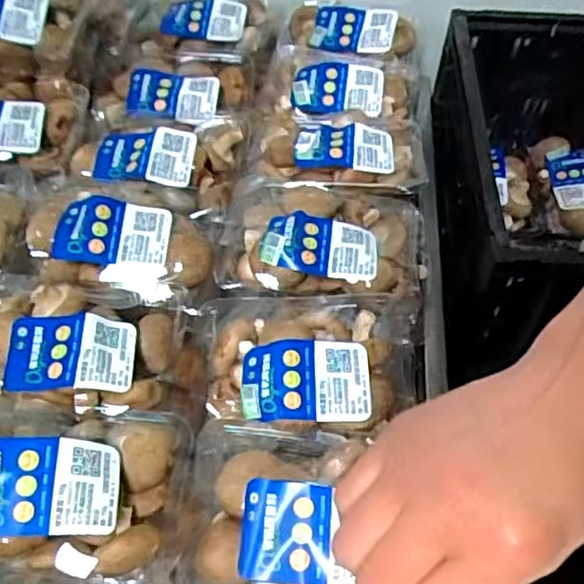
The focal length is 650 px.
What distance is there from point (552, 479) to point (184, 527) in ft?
1.001

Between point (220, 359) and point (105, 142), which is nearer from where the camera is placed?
point (220, 359)

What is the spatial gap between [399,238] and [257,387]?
20.8 cm

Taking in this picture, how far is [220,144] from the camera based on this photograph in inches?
25.78

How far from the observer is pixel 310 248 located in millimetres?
543

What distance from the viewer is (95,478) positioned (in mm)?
403

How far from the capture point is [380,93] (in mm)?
718

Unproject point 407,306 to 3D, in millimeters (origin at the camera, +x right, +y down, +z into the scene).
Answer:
(99, 12, 557)

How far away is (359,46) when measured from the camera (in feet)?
2.577

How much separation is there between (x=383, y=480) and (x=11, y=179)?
517 mm

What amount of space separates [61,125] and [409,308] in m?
0.388

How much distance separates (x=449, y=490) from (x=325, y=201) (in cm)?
38.7

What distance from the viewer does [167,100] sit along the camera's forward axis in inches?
27.02

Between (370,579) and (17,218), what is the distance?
502 millimetres

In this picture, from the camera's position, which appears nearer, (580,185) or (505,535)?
(505,535)

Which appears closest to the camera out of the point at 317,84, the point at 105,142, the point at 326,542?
the point at 326,542

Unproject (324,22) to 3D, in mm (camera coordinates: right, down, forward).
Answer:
(39, -326, 806)

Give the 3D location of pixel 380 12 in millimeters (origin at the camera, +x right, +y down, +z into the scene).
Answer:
(107, -334, 798)

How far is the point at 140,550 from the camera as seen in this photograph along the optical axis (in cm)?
39.8

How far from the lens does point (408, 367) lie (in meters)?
0.579

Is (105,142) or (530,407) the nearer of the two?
(530,407)

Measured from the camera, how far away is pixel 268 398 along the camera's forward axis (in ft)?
1.504

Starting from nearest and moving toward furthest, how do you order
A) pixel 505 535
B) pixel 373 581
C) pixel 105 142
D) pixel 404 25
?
pixel 505 535 < pixel 373 581 < pixel 105 142 < pixel 404 25
